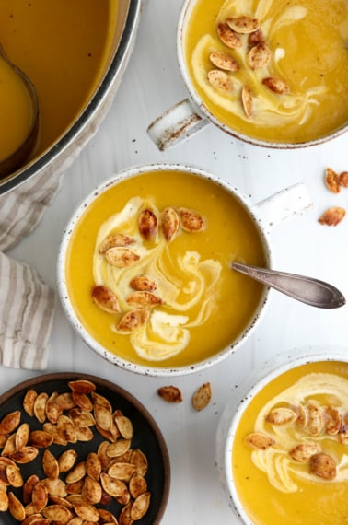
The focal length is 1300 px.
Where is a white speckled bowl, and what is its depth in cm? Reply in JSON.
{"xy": [259, 217], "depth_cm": 74.7}
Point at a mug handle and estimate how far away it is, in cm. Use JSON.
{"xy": [283, 205], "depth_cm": 74.7}
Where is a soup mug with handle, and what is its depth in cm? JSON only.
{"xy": [167, 267], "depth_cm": 76.0}
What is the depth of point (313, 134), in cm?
77.9
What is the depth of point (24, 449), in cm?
80.1
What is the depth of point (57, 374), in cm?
79.9
